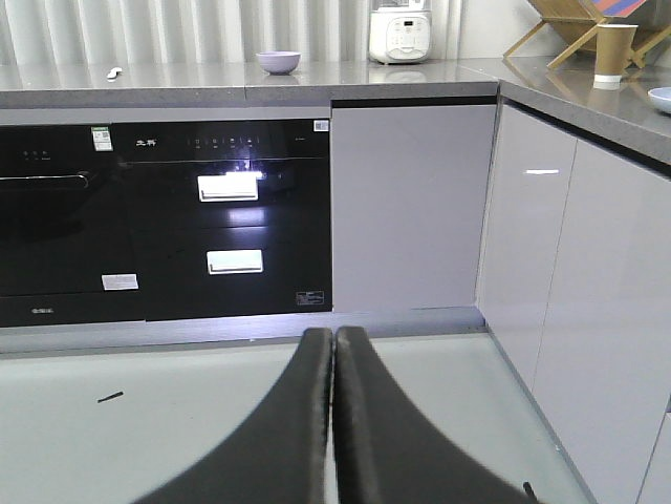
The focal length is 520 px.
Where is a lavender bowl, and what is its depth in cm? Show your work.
Position in the image: (278, 62)
Edge pixels: (259, 63), (298, 63)
Size in the image = 298 − 259 = 39 px
Actual size ≈ 11.5 cm
Depth = focal length × actual size / size in the image = 520 × 11.5 / 39 = 153.3 cm
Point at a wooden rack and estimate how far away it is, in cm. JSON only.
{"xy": [571, 25], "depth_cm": 168.8}
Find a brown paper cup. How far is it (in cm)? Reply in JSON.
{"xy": [615, 55], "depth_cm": 126.1}
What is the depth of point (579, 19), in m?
1.58
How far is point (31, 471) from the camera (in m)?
1.24
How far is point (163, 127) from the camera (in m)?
1.40
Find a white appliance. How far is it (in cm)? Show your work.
Position in the image: (398, 36)
Edge pixels: (369, 32), (431, 32)
Size in the image = 431 − 369 = 62 px
Actual size ≈ 21.6 cm
Depth = focal length × actual size / size in the image = 520 × 21.6 / 62 = 181.2 cm
